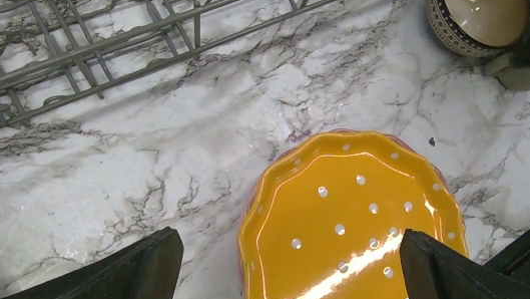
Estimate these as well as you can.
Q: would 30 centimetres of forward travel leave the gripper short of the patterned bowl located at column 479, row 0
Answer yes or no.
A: Yes.
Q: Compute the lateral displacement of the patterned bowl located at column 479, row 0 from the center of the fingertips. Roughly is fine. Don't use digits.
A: Right twenty centimetres.
